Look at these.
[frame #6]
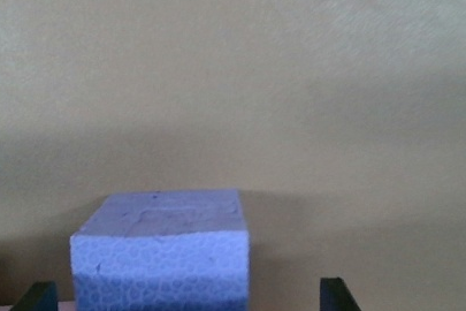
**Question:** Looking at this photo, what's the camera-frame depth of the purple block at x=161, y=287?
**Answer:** Close to 14.4 cm.

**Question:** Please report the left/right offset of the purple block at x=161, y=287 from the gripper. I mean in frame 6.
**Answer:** That's 0.8 cm to the left.

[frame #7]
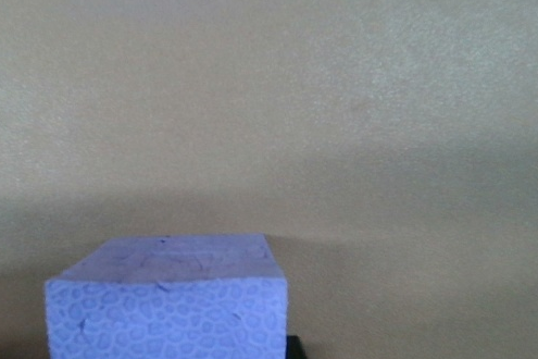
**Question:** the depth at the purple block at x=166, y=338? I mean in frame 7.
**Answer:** It's 10.0 cm away.

